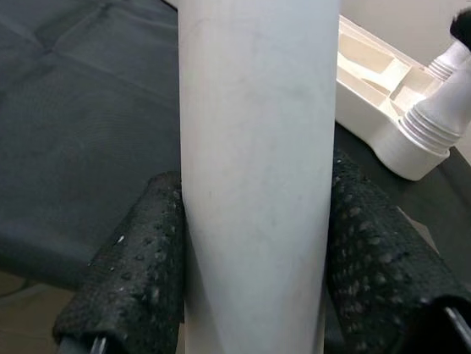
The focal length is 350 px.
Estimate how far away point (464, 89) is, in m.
0.320
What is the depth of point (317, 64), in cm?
6.8
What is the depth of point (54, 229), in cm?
17.2
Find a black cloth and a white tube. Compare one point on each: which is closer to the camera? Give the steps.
Black cloth: pixel (65, 89), depth ~ 25.2 cm
White tube: pixel (259, 8), depth ~ 6.5 cm
Compare the depths: 6.5 < 25.2
Answer: white tube
